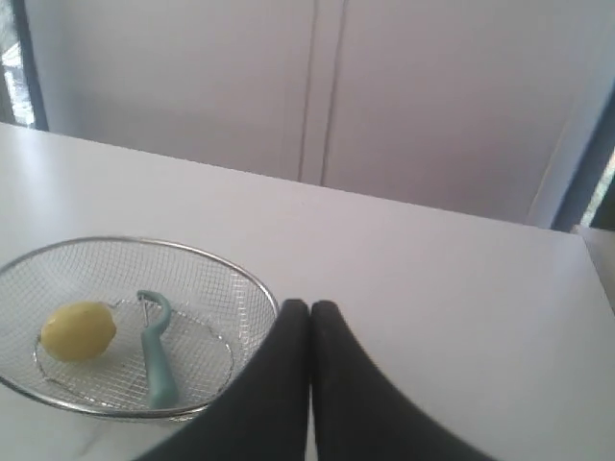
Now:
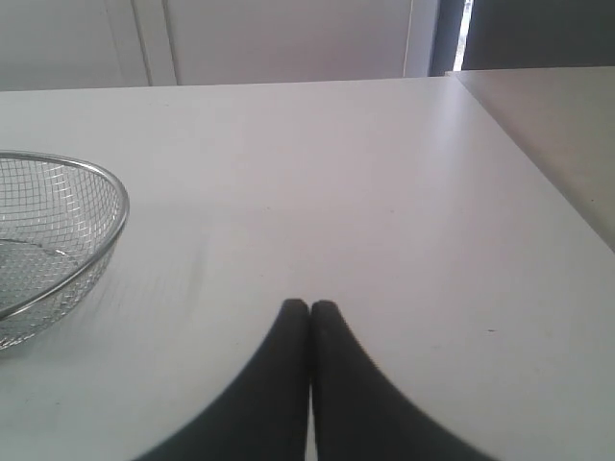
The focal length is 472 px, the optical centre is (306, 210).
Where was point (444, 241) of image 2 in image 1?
[523, 424]
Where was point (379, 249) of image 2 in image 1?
[463, 413]
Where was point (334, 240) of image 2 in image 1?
[427, 391]
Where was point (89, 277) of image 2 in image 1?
hidden
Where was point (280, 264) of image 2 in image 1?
hidden
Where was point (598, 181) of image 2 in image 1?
out of view
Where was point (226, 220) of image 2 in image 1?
hidden
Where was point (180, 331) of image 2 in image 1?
hidden
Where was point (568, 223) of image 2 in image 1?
out of view
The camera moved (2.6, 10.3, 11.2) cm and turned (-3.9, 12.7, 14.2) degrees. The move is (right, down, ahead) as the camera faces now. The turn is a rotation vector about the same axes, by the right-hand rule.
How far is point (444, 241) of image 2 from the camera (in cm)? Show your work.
Match in image 1: (523, 424)
Lens distortion: small
Without the rotation = (523, 424) rotated by (3.9, -12.7, -14.2) degrees = (440, 330)
Parallax in y = 330 - 241 = 89 px
Pixels from centre = 330 - 210 = 120 px
Depth = (focal length × move down - pixels from centre × move ahead) / parallax = (472 × 10.3 - 120 × 11.2) / 89 = (4861.6 - 1344) / 89 = 3517.6 / 89 = 39.5 cm
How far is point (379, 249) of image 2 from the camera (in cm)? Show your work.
Match in image 1: (463, 413)
Lens distortion: small
Without the rotation = (463, 413) rotated by (3.9, -12.7, -14.2) degrees = (389, 338)
Parallax in y = 338 - 249 = 89 px
Pixels from centre = 338 - 210 = 128 px
Depth = (focal length × move down - pixels from centre × move ahead) / parallax = (472 × 10.3 - 128 × 11.2) / 89 = (4861.6 - 1433.6) / 89 = 3428 / 89 = 38.5 cm
